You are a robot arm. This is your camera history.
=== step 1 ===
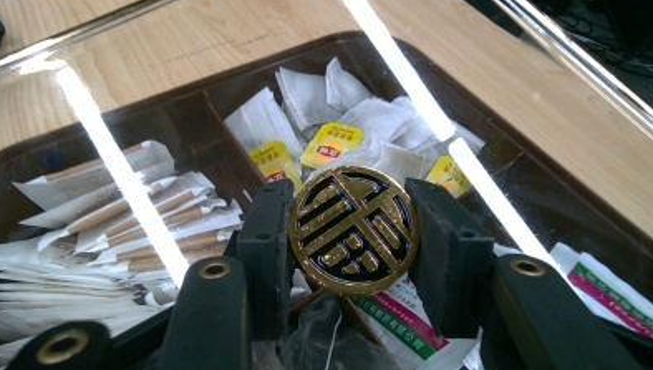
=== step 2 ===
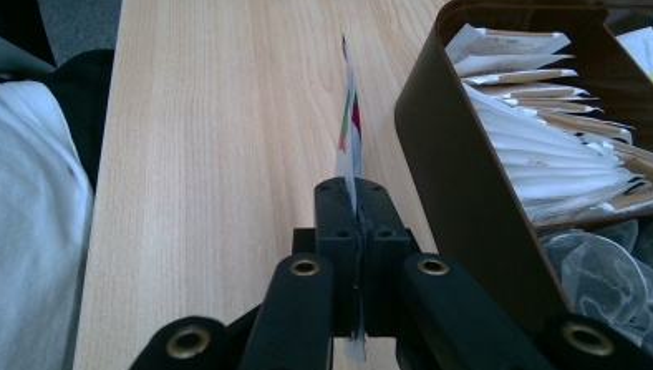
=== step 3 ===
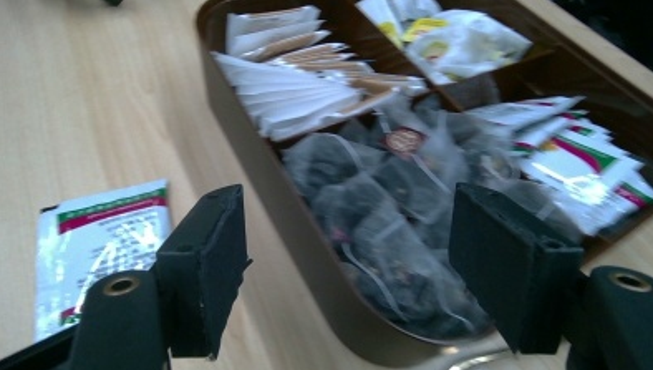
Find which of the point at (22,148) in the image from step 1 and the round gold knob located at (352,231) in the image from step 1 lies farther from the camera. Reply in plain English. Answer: I think the point at (22,148) in the image from step 1.
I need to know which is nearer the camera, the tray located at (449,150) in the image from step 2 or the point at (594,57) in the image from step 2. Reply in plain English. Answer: The tray located at (449,150) in the image from step 2 is closest.
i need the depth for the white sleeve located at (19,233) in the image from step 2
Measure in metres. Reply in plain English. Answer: It's roughly 0.151 m from the lens.
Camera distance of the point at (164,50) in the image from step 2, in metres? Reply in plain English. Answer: 0.218 m, roughly.
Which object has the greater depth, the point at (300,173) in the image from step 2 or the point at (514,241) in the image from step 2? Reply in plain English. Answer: The point at (300,173) in the image from step 2 sits farther back.
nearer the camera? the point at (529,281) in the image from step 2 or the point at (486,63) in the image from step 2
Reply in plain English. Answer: The point at (529,281) in the image from step 2 is nearer the lens.
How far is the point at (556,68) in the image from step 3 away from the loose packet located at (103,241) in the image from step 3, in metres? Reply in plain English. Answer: Roughly 0.340 m in a straight line.
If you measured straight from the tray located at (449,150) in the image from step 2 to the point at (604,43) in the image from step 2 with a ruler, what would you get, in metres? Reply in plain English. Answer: Somewhere around 0.139 m.
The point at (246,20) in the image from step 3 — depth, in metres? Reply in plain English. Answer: Roughly 0.246 m from the viewpoint.
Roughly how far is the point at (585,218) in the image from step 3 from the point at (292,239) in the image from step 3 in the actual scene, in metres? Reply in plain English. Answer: Just about 0.159 m.
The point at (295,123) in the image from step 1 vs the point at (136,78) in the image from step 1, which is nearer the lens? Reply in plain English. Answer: The point at (295,123) in the image from step 1 is nearer the lens.
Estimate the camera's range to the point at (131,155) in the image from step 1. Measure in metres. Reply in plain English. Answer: I'd estimate 0.175 m.
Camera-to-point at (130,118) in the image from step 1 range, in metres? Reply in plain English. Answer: It's about 0.177 m away.
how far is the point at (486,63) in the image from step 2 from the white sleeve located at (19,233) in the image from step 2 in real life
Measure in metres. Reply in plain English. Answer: Straight line: 0.236 m.
